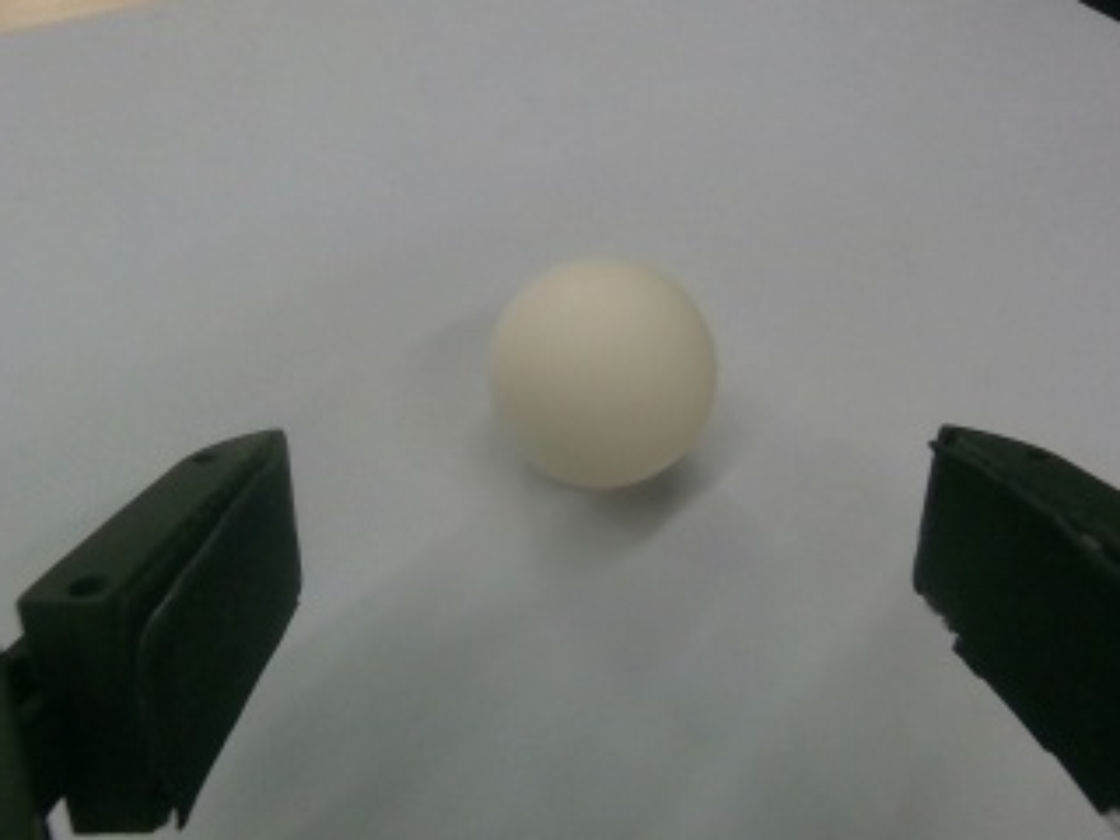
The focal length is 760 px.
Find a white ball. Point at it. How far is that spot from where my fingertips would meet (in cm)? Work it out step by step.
Where the fingertips would meet: pixel (597, 470), depth ≈ 11.4 cm
White ball: pixel (600, 372), depth ≈ 11.7 cm
Forward = object depth - fingertip depth = 11.7 - 11.4 = 0.3 cm
Right of the fingertips ≈ 0.1 cm
Down from the fingertips ≈ -1.5 cm
Straight-line distance = sqrt(forward^2 + right^2 + down^2) = sqrt(0.3^2 + 0.1^2 + (-1.5)^2) = 1.5 cm
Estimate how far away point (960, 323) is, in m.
0.182
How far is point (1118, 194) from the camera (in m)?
0.221
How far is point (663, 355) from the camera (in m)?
0.118
